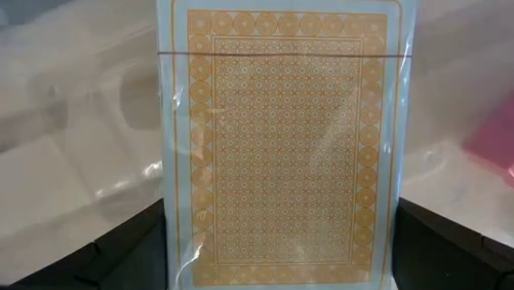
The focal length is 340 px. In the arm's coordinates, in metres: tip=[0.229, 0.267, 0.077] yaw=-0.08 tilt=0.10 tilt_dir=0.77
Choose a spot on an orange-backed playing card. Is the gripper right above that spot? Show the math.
Orange-backed playing card: at (284, 139)
Where the gripper would land: (284, 214)
Error right in the image ≈ -0.003 m
Error up in the image ≈ 0.028 m
Image right, in the arm's axes = (cos(yaw), sin(yaw)) = (cos(-0.08), sin(-0.08)) = (0.997, -0.080)
Image up, in the arm's axes = (-sin(yaw), cos(yaw)) = (0.080, 0.997)
Move = error right × image right + error up × image up = -0.003 × (0.997, -0.080) + 0.028 × (0.080, 0.997) = (-0.001, 0.028) m
Goal = tip + move = (0.229, 0.267) + (-0.001, 0.028) = (0.228, 0.295) m
Distance to move = √((-0.001)² + 0.028²) = 0.028 m
Lined up (within 0.02 m)? 0.028 ≥ 0.02, so no
